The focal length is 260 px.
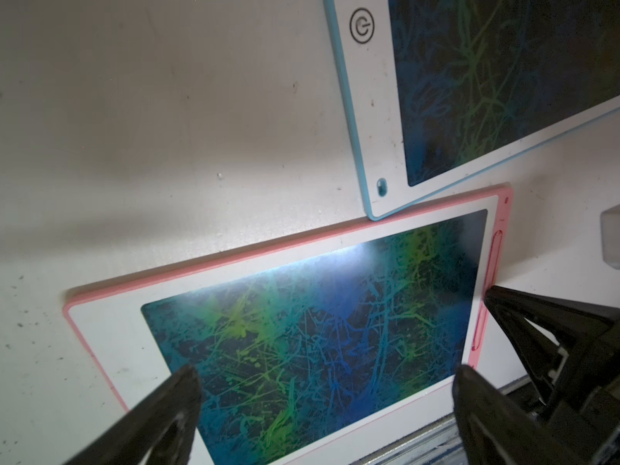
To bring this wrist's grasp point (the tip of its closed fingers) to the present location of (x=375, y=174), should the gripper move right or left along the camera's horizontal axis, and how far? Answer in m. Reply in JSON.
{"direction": "right", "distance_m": 0.033}

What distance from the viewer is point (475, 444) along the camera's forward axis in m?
0.08

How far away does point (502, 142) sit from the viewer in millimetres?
173

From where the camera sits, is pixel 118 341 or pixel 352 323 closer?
pixel 118 341

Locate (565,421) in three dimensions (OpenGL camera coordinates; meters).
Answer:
(0.159, -0.110, -0.151)

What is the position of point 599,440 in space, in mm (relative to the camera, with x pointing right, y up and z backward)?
(165, -111, -137)

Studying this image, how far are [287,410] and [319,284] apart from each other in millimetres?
106

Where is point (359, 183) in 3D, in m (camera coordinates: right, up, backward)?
(0.030, 0.028, -0.156)

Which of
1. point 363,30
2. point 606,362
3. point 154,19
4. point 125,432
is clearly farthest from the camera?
point 606,362

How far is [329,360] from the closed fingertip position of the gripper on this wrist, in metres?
0.11

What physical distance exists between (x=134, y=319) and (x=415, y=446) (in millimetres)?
323

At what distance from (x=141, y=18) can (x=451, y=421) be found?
41.9 cm

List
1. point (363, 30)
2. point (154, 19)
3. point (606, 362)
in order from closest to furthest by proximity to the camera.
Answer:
1. point (154, 19)
2. point (363, 30)
3. point (606, 362)

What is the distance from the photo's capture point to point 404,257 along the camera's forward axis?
0.18m

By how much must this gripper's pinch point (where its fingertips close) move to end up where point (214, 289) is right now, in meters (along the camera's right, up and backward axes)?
(-0.059, 0.020, -0.055)

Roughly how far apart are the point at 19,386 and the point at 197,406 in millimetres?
114

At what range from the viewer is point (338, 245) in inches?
6.44

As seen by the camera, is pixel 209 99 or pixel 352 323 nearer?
pixel 209 99

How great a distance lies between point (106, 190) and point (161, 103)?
43mm

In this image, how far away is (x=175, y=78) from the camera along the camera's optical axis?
0.372ft

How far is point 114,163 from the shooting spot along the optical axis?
118mm

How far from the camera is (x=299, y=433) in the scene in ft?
0.72

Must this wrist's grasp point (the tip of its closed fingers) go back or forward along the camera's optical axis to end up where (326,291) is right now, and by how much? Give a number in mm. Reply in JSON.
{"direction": "forward", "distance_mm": 78}

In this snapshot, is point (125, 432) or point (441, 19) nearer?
point (125, 432)

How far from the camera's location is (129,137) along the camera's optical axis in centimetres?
11.6

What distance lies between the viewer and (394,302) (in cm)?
19.6

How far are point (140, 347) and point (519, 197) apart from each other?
11.09 inches
